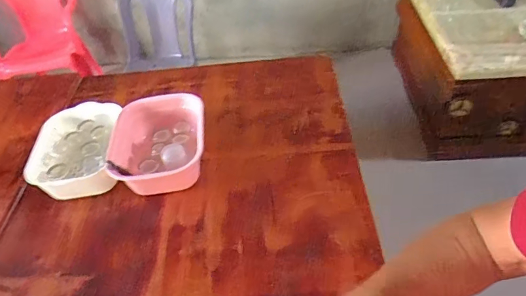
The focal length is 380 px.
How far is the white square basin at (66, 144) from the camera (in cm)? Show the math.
Opposite edges: (24, 179), (116, 180)
True size: about 24.9 cm
Apparent size = sqrt((116 - 24)^2 + (180 - 179)^2) = 92 px
Distance = focal length * true size / apparent size = 380 * 24.9 / 92 = 102.8 cm
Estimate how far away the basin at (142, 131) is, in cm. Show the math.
Opposite edges: (156, 95), (156, 194)
True size: about 25.8 cm
Apparent size = 194 - 95 = 99 px
Distance = focal length * true size / apparent size = 380 * 25.8 / 99 = 99.0 cm
